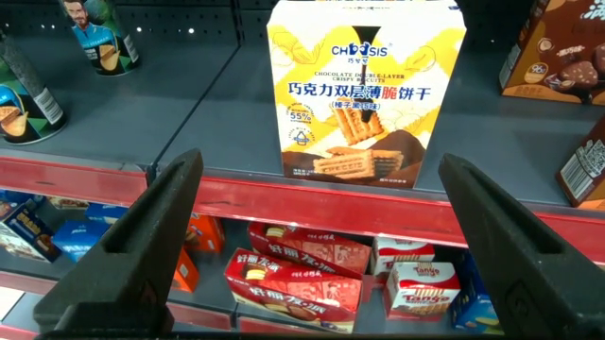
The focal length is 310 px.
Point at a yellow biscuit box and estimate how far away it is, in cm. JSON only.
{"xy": [364, 53], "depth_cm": 18.3}
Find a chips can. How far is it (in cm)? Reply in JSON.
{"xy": [104, 38], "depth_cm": 39.7}
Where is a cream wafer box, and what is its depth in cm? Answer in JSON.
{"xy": [423, 284], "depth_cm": 47.6}
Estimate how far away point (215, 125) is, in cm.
34.3
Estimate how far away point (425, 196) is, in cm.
25.6
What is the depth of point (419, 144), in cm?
22.5
